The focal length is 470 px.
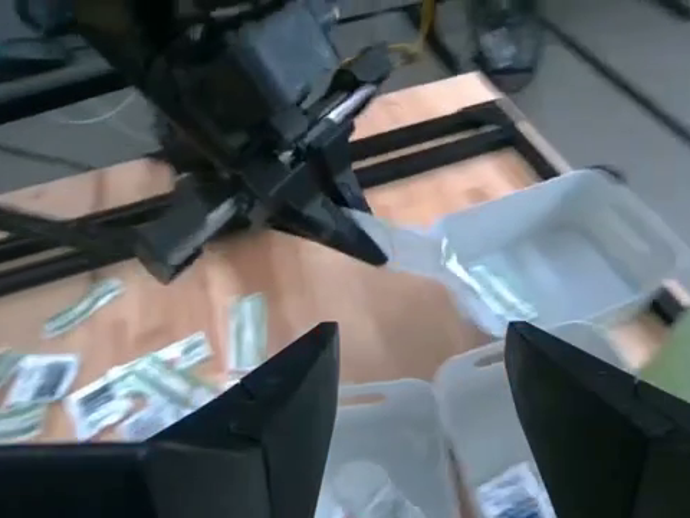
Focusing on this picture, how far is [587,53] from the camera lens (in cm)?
221.7

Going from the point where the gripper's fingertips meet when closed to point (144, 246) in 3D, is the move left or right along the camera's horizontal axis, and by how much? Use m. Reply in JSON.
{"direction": "left", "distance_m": 0.109}

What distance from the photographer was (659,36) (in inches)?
88.65

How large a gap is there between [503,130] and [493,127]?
0.01 meters

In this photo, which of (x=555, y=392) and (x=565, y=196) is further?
(x=565, y=196)

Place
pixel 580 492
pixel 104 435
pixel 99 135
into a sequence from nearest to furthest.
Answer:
pixel 580 492 < pixel 104 435 < pixel 99 135

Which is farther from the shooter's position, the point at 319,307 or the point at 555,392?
the point at 319,307

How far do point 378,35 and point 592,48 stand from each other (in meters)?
1.11

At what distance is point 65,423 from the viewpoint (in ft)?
1.43

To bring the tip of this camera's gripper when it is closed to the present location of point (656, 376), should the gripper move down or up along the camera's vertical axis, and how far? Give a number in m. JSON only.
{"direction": "down", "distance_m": 0.063}

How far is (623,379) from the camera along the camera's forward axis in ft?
0.23

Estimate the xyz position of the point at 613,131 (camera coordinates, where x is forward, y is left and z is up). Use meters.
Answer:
(1.836, -1.115, 0.530)

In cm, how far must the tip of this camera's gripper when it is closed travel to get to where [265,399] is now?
5.0

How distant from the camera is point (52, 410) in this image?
0.45 meters

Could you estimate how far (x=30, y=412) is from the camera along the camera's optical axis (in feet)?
1.47

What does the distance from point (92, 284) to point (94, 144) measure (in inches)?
73.99

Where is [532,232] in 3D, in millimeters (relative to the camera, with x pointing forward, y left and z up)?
(489, -204, 29)

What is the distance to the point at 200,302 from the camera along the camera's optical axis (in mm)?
504

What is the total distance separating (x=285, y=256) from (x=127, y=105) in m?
2.15

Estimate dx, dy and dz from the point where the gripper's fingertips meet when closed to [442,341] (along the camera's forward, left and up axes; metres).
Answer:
(0.331, -0.073, -0.060)

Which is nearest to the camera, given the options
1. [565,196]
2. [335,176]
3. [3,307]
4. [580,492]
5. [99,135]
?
[580,492]

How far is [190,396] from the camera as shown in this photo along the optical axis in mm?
435

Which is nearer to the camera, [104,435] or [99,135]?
[104,435]

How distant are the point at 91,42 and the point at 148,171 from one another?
0.43m

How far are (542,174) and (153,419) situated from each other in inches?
19.51

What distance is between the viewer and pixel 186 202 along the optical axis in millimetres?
226

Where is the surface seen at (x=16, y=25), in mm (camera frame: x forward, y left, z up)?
(829, 552, 394)
